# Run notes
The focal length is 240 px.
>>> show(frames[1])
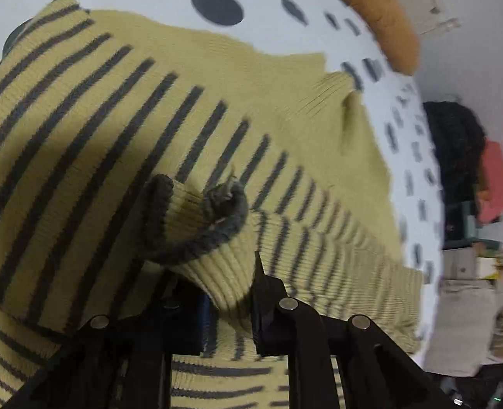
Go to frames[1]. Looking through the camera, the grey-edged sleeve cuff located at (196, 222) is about 4.2 in away.
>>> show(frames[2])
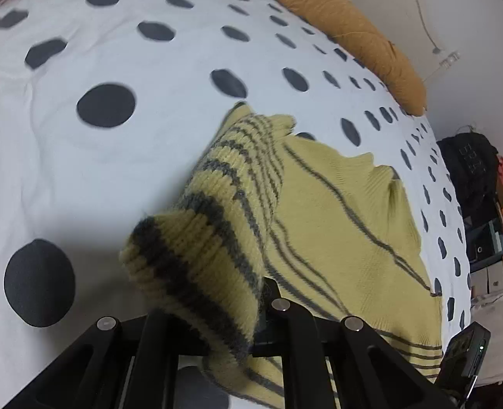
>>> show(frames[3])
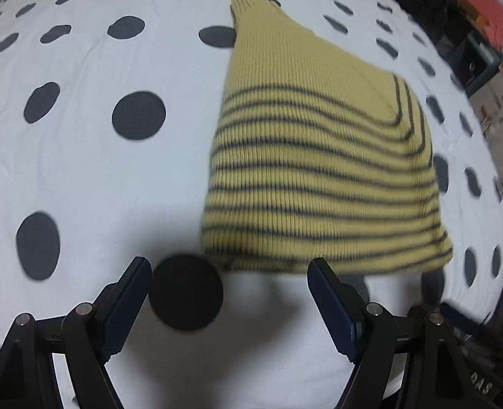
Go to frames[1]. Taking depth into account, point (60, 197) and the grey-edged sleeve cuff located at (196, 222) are 2.6 in apart.
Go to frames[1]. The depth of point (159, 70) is 4.6 in.
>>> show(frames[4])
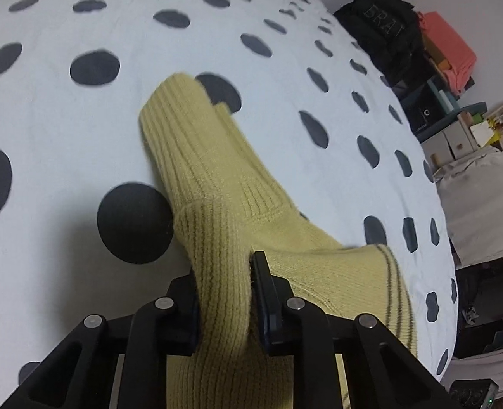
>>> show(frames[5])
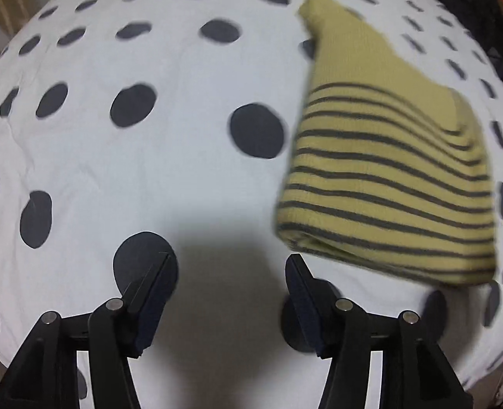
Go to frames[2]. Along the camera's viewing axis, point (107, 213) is 6.2 in out.
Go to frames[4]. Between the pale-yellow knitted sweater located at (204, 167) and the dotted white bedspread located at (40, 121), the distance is 6.5 in.
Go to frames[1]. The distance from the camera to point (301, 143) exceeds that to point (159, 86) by 2.6 in.
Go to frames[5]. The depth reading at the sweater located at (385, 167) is 6.5 in.
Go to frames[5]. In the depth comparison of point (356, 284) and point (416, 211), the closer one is point (416, 211).
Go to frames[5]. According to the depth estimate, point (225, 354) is 6.5 in from the camera.
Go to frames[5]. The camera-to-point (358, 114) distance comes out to 6.8 in.
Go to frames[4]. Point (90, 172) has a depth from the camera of 6.3 in.
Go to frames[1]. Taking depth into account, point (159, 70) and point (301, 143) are 4.6 in apart.
